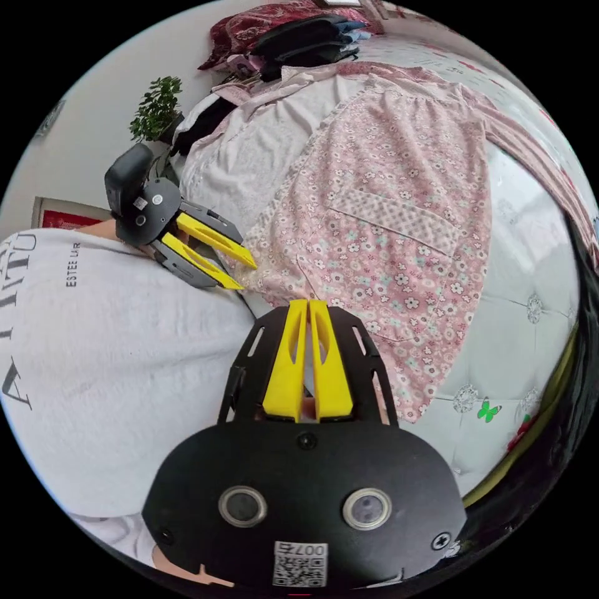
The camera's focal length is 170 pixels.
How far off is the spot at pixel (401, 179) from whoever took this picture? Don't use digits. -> Seventeen centimetres
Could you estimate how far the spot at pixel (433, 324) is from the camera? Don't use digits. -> Fifteen centimetres
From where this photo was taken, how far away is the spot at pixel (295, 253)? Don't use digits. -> Twenty-one centimetres
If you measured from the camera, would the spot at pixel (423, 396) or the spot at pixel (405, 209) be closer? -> The spot at pixel (423, 396)
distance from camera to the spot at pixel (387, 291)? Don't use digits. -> Seventeen centimetres
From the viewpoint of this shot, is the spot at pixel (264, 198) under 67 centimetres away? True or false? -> True
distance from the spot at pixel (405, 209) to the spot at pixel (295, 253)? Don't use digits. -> Fifteen centimetres
